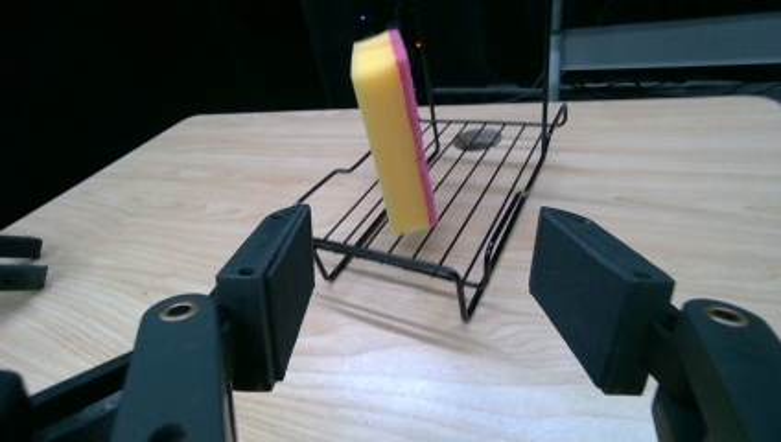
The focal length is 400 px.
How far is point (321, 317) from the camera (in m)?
0.269
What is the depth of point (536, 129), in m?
0.402
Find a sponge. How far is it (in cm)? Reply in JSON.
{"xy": [380, 76], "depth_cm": 20.1}
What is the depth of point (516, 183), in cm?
33.8
